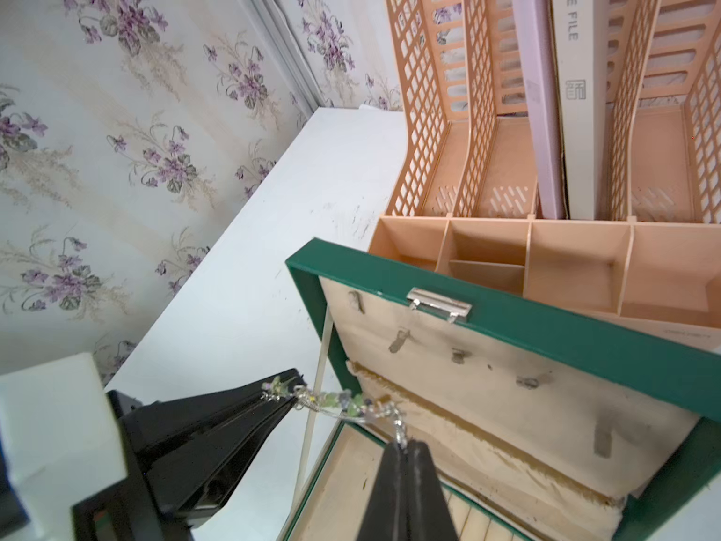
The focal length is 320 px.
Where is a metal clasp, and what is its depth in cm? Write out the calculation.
Location: (436, 303)
Opposite edges: (406, 297), (467, 316)
Size in the image = sqrt((467 - 406)^2 + (316 - 297)^2) = 64 px
Real size ≈ 3.1 cm
Depth = focal length * real size / size in the image = 320 * 3.1 / 64 = 15.5 cm
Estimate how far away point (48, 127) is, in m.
0.424
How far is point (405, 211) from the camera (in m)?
0.418
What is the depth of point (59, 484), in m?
0.078
